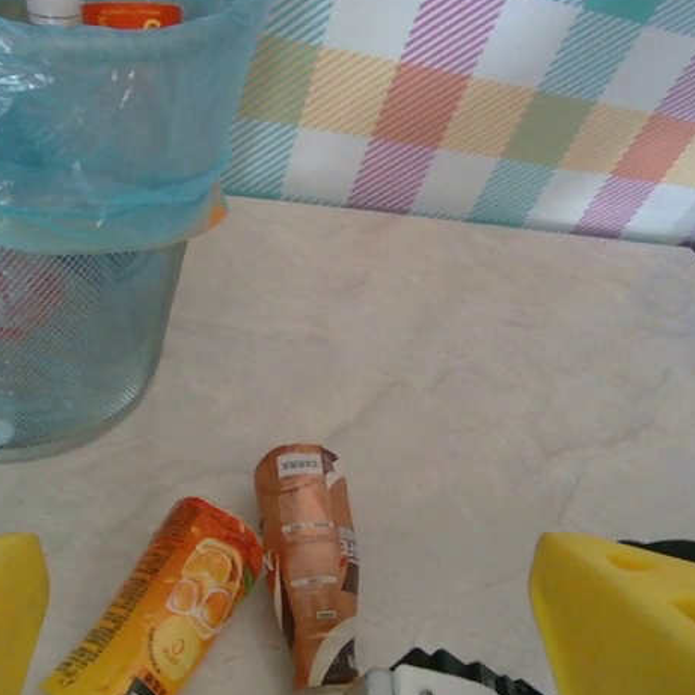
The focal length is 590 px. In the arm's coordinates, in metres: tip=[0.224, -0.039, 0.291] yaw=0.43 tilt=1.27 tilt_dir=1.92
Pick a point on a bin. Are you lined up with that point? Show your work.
Bin: at (12, 174)
Spot straight below the gripper: below the picture
Error right in the picture ≈ -0.090 m
Error up in the picture ≈ 0.148 m
Picture right, in the arm's axes = (cos(yaw), sin(yaw)) = (cos(0.43), sin(0.43)) = (0.909, 0.417)
Picture up, in the arm's axes = (-sin(yaw), cos(yaw)) = (-0.417, 0.909)
Move = error right · picture right + error up · picture up = -0.090 · (0.909, 0.417) + 0.148 · (-0.417, 0.909) = (-0.144, 0.097) m
Goal = tip + move = (0.224, -0.039) + (-0.144, 0.097) = (0.080, 0.058) m
Length of the move = √((-0.144)² + 0.097²) = 0.174 m
Lined up (within 0.02 m)? 0.174 ≥ 0.02, so no
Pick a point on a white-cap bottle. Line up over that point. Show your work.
White-cap bottle: at (53, 3)
Spot straight below the gripper: below the picture
Error right in the picture ≈ -0.132 m
Error up in the picture ≈ 0.351 m
Picture right, in the arm's axes = (cos(yaw), sin(yaw)) = (cos(0.43), sin(0.43)) = (0.909, 0.417)
Picture up, in the arm's axes = (-sin(yaw), cos(yaw)) = (-0.417, 0.909)
Move = error right · picture right + error up · picture up = -0.132 · (0.909, 0.417) + 0.351 · (-0.417, 0.909) = (-0.266, 0.264) m
Goal = tip + move = (0.224, -0.039) + (-0.266, 0.264) = (-0.042, 0.225) m
Length of the move = √((-0.266)² + 0.264²) = 0.375 m
Lined up before moving (within 0.02 m)? 0.375 ≥ 0.02, so no
